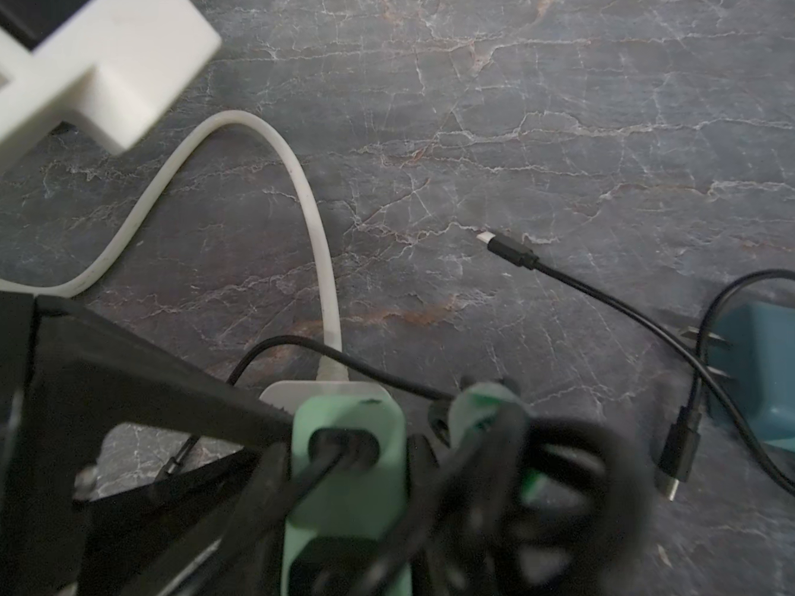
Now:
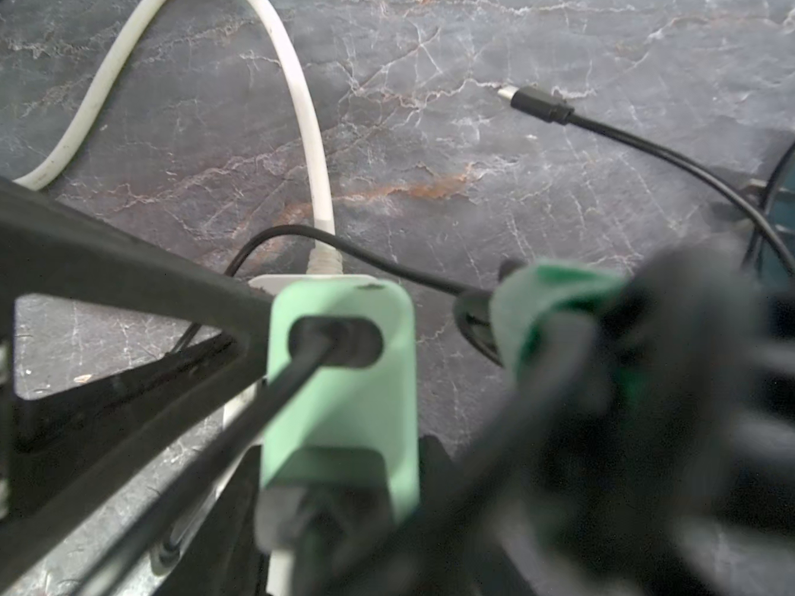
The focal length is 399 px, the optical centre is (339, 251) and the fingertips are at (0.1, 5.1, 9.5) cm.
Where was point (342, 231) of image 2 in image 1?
[346, 348]
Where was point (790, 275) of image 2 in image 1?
[729, 413]
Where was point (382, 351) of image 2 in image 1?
[378, 458]
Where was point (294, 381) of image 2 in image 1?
[311, 482]
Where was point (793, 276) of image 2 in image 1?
[731, 414]
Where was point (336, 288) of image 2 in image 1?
[345, 403]
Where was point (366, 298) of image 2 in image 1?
[367, 412]
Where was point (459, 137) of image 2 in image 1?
[445, 271]
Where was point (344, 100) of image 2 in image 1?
[348, 233]
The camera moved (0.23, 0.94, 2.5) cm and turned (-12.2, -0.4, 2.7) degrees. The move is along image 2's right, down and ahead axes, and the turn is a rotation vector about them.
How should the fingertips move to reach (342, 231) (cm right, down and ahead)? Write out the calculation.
In image 1: (346, 348)
Lens distortion: small, but non-square pixels can throw off triangulation
Depth by eye ≈ 15.7 cm
Right of the camera = (x − centre x) × depth ÷ focal length = (342 − 339) × 15.7 ÷ 399 = 0.1 cm
Down from the camera = (y − centre y) × depth ÷ focal length = (231 − 251) × 15.7 ÷ 399 = -0.8 cm
From the fingertips = (right, down, depth) − fingertips = (0.1, -0.8, 15.7) − (0.1, 5.1, 9.5) = (0.0, -5.9, 6.2) cm
Between the fingers? no
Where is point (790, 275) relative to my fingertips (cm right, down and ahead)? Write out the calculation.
In image 1: (729, 413)
Lens distortion: small
With the camera's turn undone = (729, 413) rotated by (12.2, 0.4, -2.7) degrees = (718, 304)
Disparity in x = 718 − 790 = -72 px
Pixels from centre = 718 − 339 = 379 px
Depth = (focal length × move right − pixels from centre × move ahead) ÷ disparity = (399 × 0.23 − 379 × 2.5) ÷ (-72) = (91.77 − 947.5) ÷ (-72) = -855.73 ÷ (-72) = 11.9 cm
Right of the camera = (x − centre x) × depth ÷ focal length = (790 − 339) × 11.9 ÷ 399 = 13.5 cm
Down from the camera = (y − centre y) × depth ÷ focal length = (275 − 251) × 11.9 ÷ 399 = 0.7 cm
From the fingertips = (right, down, depth) − fingertips = (13.5, 0.7, 11.9) − (0.1, 5.1, 9.5) = (13.4, -4.4, 2.4) cm
Between the fingers? no
